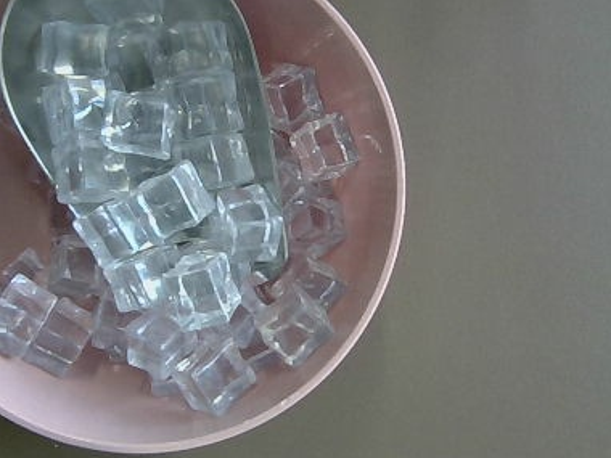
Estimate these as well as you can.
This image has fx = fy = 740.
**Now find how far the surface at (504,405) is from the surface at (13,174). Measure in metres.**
0.264 m

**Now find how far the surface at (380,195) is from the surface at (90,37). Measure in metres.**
0.130 m

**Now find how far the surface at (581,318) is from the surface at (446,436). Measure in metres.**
0.091 m

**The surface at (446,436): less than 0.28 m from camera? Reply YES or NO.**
NO

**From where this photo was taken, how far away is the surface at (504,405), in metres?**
0.377 m

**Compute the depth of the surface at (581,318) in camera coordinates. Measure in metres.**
0.381 m

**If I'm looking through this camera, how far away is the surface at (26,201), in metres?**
0.348 m

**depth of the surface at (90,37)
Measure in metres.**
0.286 m

